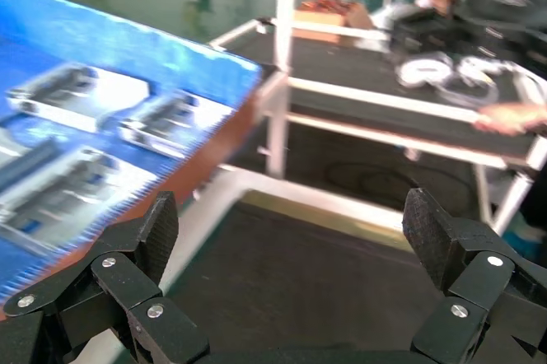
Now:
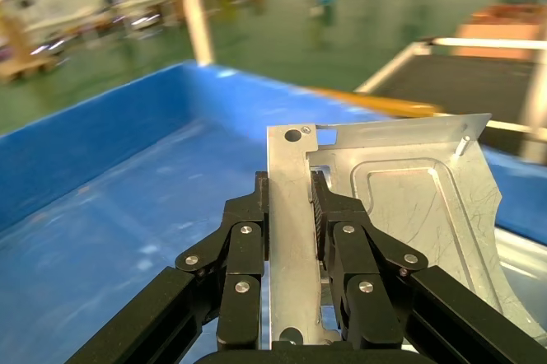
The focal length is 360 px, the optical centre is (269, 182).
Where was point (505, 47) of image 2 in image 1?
[324, 32]
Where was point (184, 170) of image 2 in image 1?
out of view
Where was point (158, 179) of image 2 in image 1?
out of view
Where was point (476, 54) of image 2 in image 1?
[305, 37]
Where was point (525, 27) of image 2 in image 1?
[338, 17]
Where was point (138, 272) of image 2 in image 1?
out of view
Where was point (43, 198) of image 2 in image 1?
out of view
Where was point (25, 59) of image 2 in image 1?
out of view
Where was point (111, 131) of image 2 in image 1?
out of view
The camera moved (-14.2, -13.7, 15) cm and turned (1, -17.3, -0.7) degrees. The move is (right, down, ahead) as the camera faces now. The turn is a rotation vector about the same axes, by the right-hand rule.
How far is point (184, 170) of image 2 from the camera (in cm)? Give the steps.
In image 1: out of view, so can't triangulate
Depth: about 43.8 cm
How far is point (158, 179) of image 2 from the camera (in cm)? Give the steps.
In image 1: out of view, so can't triangulate
Depth: about 42.4 cm
